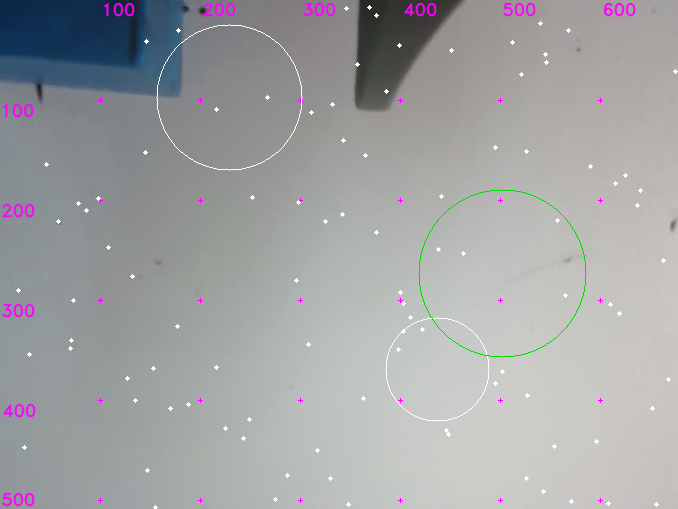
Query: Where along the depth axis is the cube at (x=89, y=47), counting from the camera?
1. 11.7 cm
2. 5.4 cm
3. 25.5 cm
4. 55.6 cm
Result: 1. 11.7 cm
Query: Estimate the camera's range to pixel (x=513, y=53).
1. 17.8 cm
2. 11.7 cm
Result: 1. 17.8 cm
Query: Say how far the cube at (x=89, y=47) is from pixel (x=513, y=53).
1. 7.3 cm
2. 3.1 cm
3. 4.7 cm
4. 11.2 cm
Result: 4. 11.2 cm
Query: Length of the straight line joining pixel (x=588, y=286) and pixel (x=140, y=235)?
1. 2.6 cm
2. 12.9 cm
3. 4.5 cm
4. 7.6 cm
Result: 2. 12.9 cm
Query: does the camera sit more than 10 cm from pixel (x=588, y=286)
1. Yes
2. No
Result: 1. Yes
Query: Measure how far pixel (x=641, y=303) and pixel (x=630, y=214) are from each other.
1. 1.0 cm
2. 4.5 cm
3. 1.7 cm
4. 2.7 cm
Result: 4. 2.7 cm
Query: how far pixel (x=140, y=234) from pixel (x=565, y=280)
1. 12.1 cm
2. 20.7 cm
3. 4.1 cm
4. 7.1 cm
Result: 1. 12.1 cm
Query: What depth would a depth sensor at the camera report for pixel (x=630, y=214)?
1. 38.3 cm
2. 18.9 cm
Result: 2. 18.9 cm
